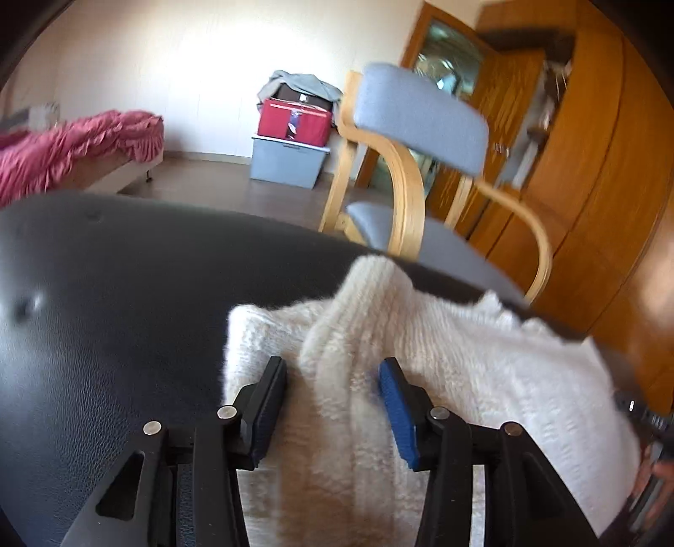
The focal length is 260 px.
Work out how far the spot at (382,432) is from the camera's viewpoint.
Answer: ~3.8 in
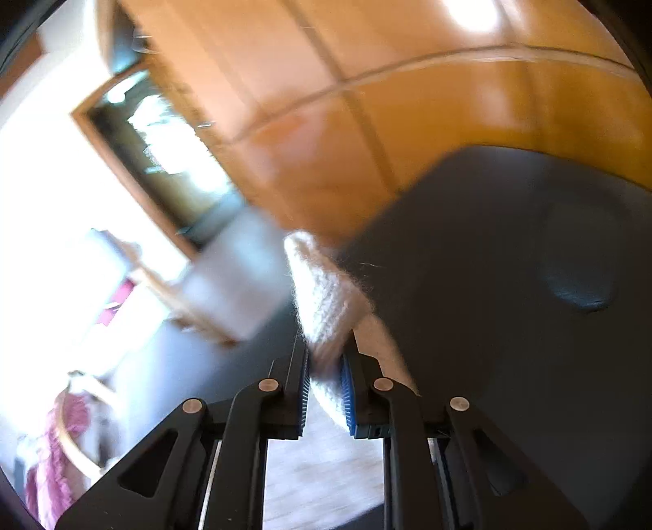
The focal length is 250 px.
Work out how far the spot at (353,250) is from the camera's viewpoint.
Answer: ~12.6 in
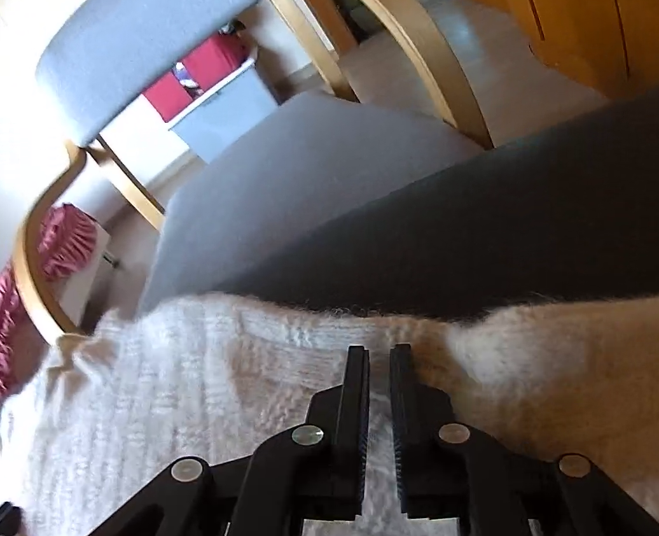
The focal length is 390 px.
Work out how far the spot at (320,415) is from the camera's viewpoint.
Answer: ~3.7 in
